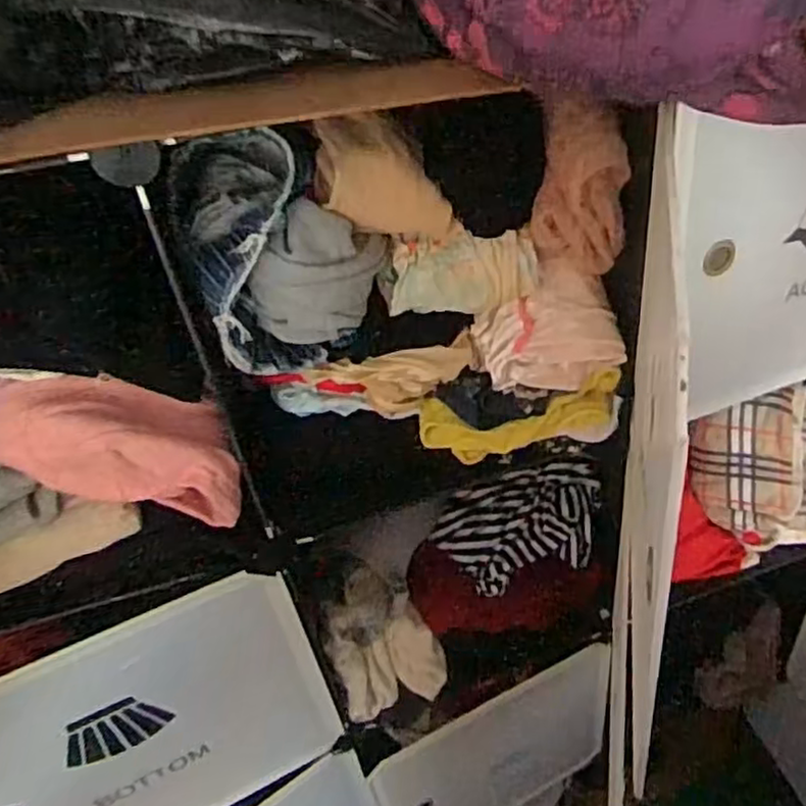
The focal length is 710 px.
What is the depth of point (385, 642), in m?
0.809
